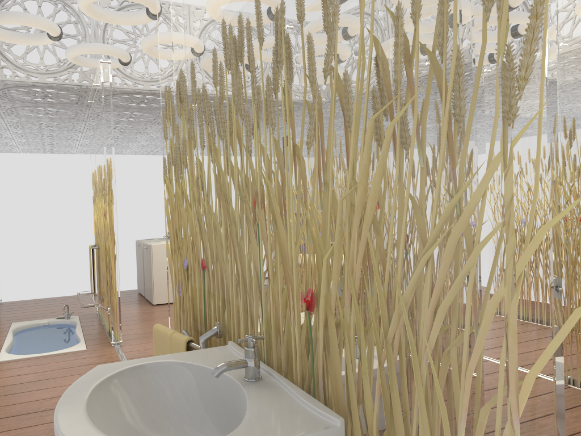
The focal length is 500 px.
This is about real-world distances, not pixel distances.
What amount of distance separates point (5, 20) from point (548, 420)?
17.7 feet

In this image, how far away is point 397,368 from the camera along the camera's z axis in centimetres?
71

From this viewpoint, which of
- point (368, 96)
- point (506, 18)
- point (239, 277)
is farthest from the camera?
point (239, 277)

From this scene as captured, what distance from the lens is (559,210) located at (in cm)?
57

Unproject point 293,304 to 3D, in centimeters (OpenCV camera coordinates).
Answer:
(1, 17, 101)

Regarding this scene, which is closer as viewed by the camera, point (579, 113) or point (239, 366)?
point (239, 366)

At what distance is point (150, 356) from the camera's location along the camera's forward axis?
423 cm

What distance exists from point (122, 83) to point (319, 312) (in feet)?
20.6

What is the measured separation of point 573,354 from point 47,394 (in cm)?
345

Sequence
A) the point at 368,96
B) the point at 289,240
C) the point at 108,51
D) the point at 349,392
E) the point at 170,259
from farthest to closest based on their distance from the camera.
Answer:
the point at 108,51 → the point at 170,259 → the point at 289,240 → the point at 349,392 → the point at 368,96

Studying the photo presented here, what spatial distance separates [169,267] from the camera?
2106 mm

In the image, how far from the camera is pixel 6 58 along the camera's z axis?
591 cm

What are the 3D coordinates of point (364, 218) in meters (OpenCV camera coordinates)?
(0.11, 0.00, 0.77)

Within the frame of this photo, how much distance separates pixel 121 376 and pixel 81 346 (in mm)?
3811

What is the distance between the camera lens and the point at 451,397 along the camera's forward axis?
613 millimetres

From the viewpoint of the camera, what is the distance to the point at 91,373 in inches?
46.7

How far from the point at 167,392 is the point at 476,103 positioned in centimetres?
100

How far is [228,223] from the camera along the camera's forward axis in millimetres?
1374

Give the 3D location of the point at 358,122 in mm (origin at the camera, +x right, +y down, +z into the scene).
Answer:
(104, -146, 775)

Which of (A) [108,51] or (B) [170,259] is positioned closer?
(B) [170,259]

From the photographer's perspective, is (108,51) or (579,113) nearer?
(579,113)

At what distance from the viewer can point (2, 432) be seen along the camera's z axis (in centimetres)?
282

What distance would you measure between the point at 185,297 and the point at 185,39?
0.92 metres
